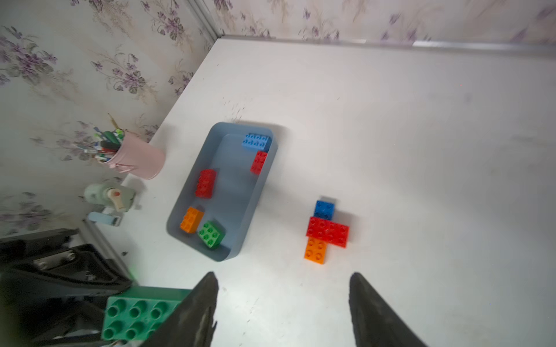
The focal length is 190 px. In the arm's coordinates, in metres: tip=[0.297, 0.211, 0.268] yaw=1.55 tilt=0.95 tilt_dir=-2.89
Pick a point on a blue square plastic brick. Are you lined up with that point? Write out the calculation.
Blue square plastic brick: pixel (324, 209)
Going straight down, the gripper lands at: (337, 273)
Error right in the image ≈ -0.010 m
Error up in the image ≈ 0.094 m
Image right, in the arm's axes = (cos(yaw), sin(yaw)) = (cos(1.55), sin(1.55)) = (0.021, 1.000)
Image up, in the arm's axes = (-sin(yaw), cos(yaw)) = (-1.000, 0.021)
Move = error right × image right + error up × image up = -0.010 × (0.021, 1.000) + 0.094 × (-1.000, 0.021) = (-0.094, -0.008) m
Goal = tip + move = (0.297, 0.211) + (-0.094, -0.008) = (0.203, 0.203) m
Distance to move = √((-0.094)² + (-0.008)²) = 0.094 m
Lined up (within 0.02 m)? 0.094 ≥ 0.02, so no
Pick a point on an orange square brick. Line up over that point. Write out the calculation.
Orange square brick: pixel (316, 250)
Going straight down, the gripper lands at: (337, 273)
Error right in the image ≈ -0.029 m
Error up in the image ≈ 0.031 m
Image right, in the arm's axes = (cos(yaw), sin(yaw)) = (cos(1.55), sin(1.55)) = (0.021, 1.000)
Image up, in the arm's axes = (-sin(yaw), cos(yaw)) = (-1.000, 0.021)
Move = error right × image right + error up × image up = -0.029 × (0.021, 1.000) + 0.031 × (-1.000, 0.021) = (-0.032, -0.028) m
Goal = tip + move = (0.297, 0.211) + (-0.032, -0.028) = (0.265, 0.183) m
Distance to move = √((-0.032)² + (-0.028)²) = 0.043 m
Lined up before the move (within 0.02 m)? 0.043 ≥ 0.02, so no
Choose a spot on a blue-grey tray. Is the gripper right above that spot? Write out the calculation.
Blue-grey tray: pixel (232, 188)
Going straight down, the gripper lands at: (337, 273)
Error right in the image ≈ -0.217 m
Error up in the image ≈ 0.163 m
Image right, in the arm's axes = (cos(yaw), sin(yaw)) = (cos(1.55), sin(1.55)) = (0.021, 1.000)
Image up, in the arm's axes = (-sin(yaw), cos(yaw)) = (-1.000, 0.021)
Move = error right × image right + error up × image up = -0.217 × (0.021, 1.000) + 0.163 × (-1.000, 0.021) = (-0.168, -0.214) m
Goal = tip + move = (0.297, 0.211) + (-0.168, -0.214) = (0.129, -0.003) m
Distance to move = √((-0.168)² + (-0.214)²) = 0.272 m
Lined up (within 0.02 m)? 0.272 ≥ 0.02, so no
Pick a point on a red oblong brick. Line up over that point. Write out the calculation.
Red oblong brick: pixel (327, 232)
Going straight down, the gripper lands at: (337, 273)
Error right in the image ≈ -0.006 m
Error up in the image ≈ 0.056 m
Image right, in the arm's axes = (cos(yaw), sin(yaw)) = (cos(1.55), sin(1.55)) = (0.021, 1.000)
Image up, in the arm's axes = (-sin(yaw), cos(yaw)) = (-1.000, 0.021)
Move = error right × image right + error up × image up = -0.006 × (0.021, 1.000) + 0.056 × (-1.000, 0.021) = (-0.056, -0.005) m
Goal = tip + move = (0.297, 0.211) + (-0.056, -0.005) = (0.241, 0.206) m
Distance to move = √((-0.056)² + (-0.005)²) = 0.056 m
Lined up before the move (within 0.02 m)? 0.056 ≥ 0.02, so no
